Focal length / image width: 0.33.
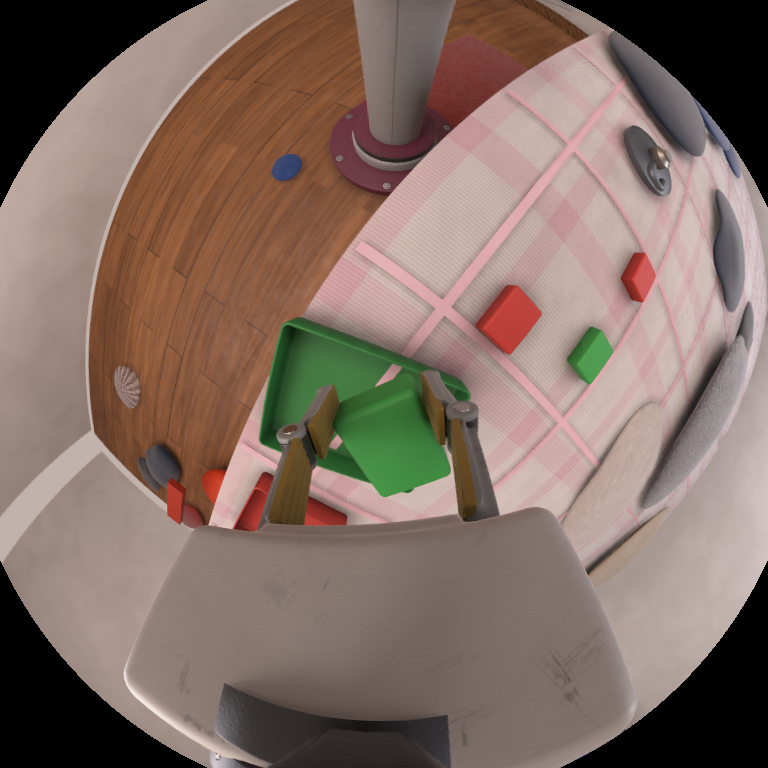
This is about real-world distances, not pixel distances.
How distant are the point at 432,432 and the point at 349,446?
0.184 ft

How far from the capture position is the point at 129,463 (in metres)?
1.35

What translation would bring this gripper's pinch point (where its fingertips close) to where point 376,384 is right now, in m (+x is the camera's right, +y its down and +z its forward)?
(-0.008, -0.013, 0.196)

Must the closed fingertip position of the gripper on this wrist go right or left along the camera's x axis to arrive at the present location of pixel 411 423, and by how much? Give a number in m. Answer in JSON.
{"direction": "right", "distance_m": 0.021}

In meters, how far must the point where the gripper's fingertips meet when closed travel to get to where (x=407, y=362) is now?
0.16

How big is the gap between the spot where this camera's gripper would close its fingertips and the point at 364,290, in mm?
203

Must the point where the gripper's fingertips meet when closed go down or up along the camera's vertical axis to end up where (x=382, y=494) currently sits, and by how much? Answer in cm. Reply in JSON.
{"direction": "down", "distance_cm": 7.2}

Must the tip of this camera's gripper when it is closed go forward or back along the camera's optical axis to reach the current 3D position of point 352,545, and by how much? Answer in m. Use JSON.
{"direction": "back", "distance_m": 0.127}

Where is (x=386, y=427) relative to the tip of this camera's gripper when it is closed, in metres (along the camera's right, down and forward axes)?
(0.005, 0.014, -0.011)

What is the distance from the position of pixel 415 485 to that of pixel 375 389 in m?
0.08

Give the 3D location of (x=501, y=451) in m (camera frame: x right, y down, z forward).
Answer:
(0.215, 0.123, 0.421)

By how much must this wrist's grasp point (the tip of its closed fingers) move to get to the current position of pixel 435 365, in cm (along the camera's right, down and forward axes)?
(7.7, -4.0, 18.8)

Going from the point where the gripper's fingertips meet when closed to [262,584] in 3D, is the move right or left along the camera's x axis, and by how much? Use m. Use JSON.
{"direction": "left", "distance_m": 0.021}

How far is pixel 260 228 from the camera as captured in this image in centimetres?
79.3

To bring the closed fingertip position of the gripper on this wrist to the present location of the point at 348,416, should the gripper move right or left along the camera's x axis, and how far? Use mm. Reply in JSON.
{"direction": "left", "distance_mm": 19}

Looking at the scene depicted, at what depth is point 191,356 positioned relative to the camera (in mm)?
994

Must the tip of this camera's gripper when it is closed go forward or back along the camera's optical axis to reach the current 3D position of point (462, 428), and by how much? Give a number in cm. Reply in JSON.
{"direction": "back", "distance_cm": 6.3}

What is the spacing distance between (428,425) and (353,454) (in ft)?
0.18

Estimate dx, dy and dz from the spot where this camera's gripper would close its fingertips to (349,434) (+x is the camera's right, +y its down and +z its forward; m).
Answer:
(-0.019, 0.019, -0.009)

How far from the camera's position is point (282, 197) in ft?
2.45
